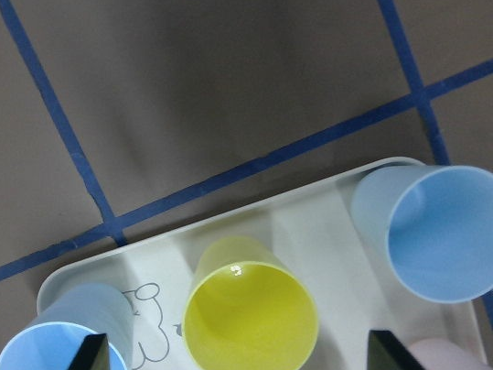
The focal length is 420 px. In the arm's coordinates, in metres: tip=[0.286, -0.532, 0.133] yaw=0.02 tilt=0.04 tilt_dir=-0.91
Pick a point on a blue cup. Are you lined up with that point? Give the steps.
Blue cup: pixel (424, 215)
Where the gripper would land: (221, 263)
Error right in the image ≈ 0.143 m
Error up in the image ≈ 0.016 m
Image right, in the arm's axes = (cos(yaw), sin(yaw)) = (cos(0.02), sin(0.02)) = (1.000, 0.020)
Image up, in the arm's axes = (-sin(yaw), cos(yaw)) = (-0.020, 1.000)
Move = error right × image right + error up × image up = 0.143 × (1.000, 0.020) + 0.016 × (-0.020, 1.000) = (0.143, 0.019) m
Goal = tip + move = (0.286, -0.532) + (0.143, 0.019) = (0.429, -0.513) m
Length of the move = √(0.143² + 0.019²) = 0.144 m
Lined up (within 0.02 m)? 0.144 ≥ 0.02, so no
